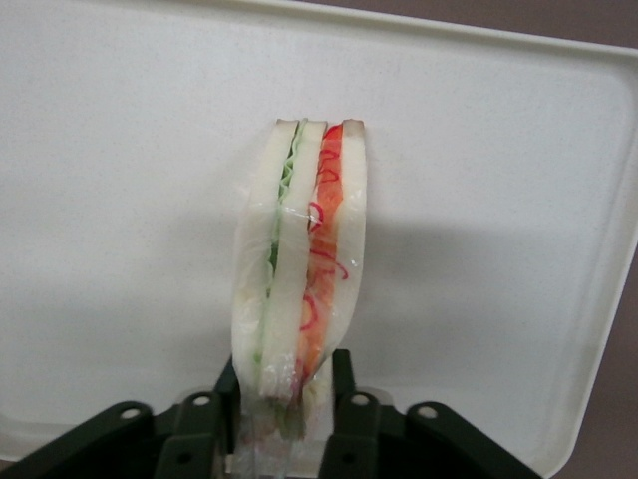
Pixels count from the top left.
The tray at pixel x=141, y=107 left of the gripper? Answer yes or no.
Yes.
Along the approach direction, how far must the gripper still advance to reach the tray at pixel x=141, y=107?
2.2 inches.
